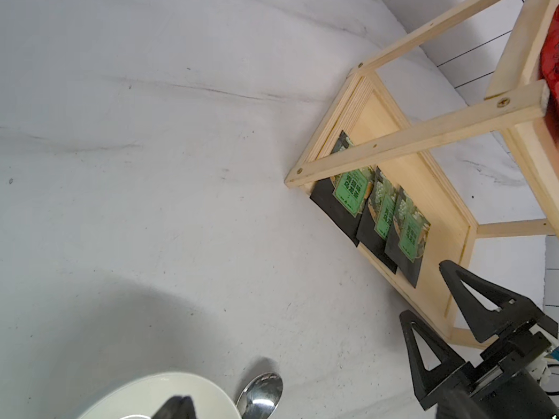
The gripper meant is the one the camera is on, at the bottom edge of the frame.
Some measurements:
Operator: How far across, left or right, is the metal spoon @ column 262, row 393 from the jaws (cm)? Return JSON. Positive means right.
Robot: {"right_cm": -3.6}
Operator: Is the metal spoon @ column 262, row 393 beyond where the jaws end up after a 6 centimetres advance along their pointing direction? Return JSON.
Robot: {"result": true}
